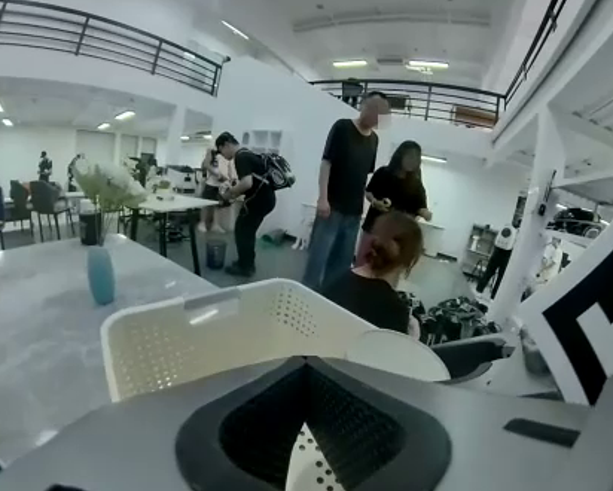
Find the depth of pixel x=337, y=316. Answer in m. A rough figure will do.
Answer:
0.28
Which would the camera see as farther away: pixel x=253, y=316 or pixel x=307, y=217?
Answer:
pixel x=307, y=217
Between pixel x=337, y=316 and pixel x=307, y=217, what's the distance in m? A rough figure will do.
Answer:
3.30
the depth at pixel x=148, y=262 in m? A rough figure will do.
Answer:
0.59
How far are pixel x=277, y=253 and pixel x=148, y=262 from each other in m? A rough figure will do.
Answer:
2.62
